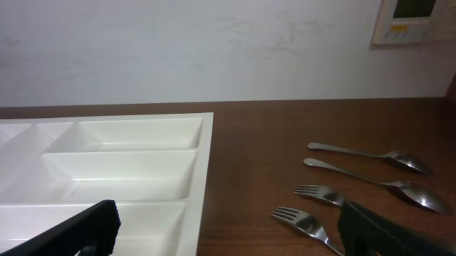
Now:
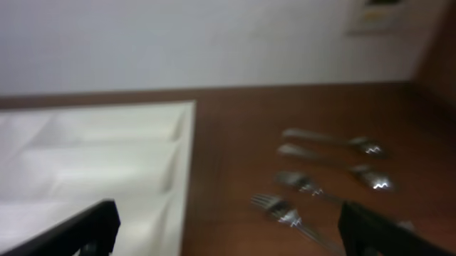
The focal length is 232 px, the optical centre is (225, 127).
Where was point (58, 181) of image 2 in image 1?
[74, 186]
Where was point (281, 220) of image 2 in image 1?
[309, 236]
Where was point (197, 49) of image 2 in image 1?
[218, 62]
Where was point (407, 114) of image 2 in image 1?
[448, 130]
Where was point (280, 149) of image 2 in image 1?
[305, 162]
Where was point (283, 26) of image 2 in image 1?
[306, 40]
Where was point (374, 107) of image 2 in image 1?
[407, 122]
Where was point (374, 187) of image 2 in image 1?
[417, 205]
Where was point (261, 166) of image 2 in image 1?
[285, 178]
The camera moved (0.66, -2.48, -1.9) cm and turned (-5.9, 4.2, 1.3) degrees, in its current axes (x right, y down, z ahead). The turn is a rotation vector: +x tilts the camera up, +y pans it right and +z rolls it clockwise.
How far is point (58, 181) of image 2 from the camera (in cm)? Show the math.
In image 1: (74, 186)
Lens distortion: small
With the camera's turn undone = (74, 186) rotated by (5.9, -4.2, -1.3) degrees = (53, 167)
Shift in y = 167 - 181 = -14 px
Pixels from centre = 167 - 127 = 40 px
Depth = (focal length · move down - pixels from centre · move ahead) / shift = (232 · (-2.48) - 40 · (-1.9)) / (-14) = (-575.36 - (-76)) / (-14) = -499.36 / (-14) = 35.7 cm
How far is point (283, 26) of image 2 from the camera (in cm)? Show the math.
In image 1: (306, 40)
Lens distortion: small
With the camera's turn undone = (306, 40) rotated by (5.9, -4.2, -1.3) degrees = (288, 12)
Shift in y = 12 - 26 = -14 px
Pixels from centre = 12 - 127 = -115 px
Depth = (focal length · move down - pixels from centre · move ahead) / shift = (232 · (-2.48) - (-115) · (-1.9)) / (-14) = (-575.36 - 218.5) / (-14) = -793.86 / (-14) = 56.7 cm
